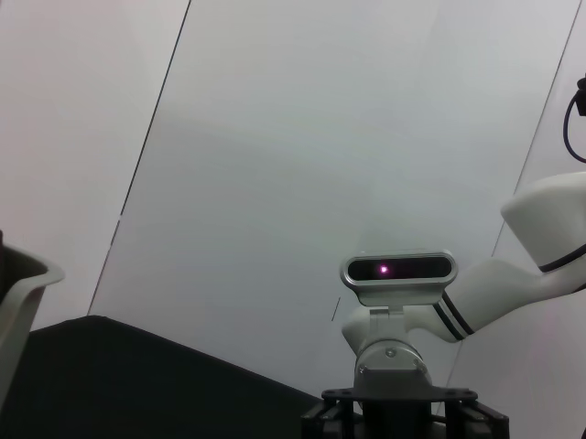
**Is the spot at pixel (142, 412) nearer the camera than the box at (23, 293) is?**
no

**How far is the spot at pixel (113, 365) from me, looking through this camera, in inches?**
about 27.3 inches

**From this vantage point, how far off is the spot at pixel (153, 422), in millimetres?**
about 593 millimetres

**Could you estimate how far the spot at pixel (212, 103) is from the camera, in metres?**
about 0.872 metres

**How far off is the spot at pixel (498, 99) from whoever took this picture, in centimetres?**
about 86.6 centimetres

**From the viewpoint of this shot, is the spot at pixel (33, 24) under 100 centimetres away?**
yes

